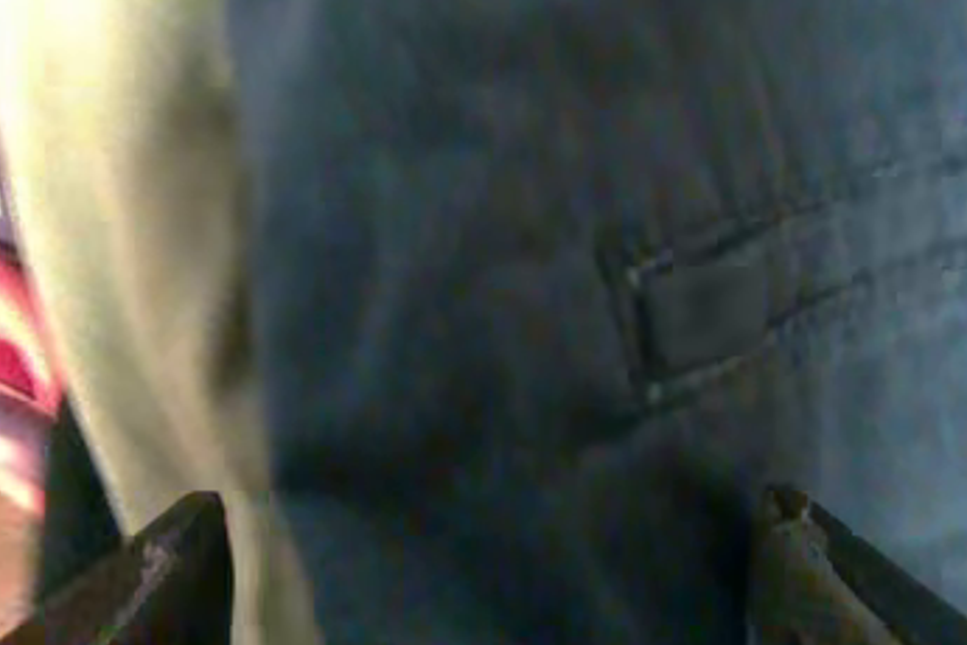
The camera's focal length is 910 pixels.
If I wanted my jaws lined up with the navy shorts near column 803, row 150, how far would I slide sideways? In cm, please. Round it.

Roughly 4 centimeters to the right for the navy shorts near column 803, row 150.

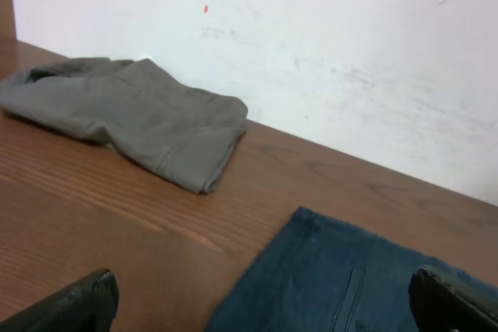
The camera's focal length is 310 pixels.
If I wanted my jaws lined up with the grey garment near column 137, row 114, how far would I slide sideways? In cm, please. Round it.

Roughly 17 centimeters to the left for the grey garment near column 137, row 114.

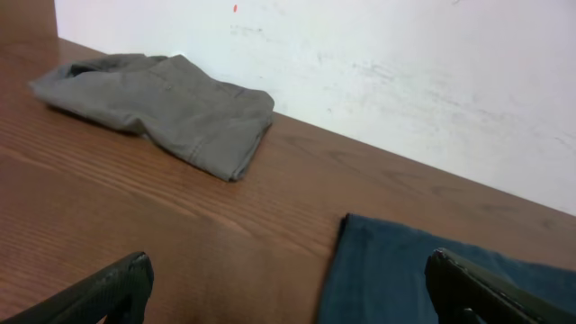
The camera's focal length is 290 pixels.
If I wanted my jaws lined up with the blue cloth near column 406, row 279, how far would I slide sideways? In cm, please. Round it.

Roughly 13 centimeters to the right for the blue cloth near column 406, row 279.

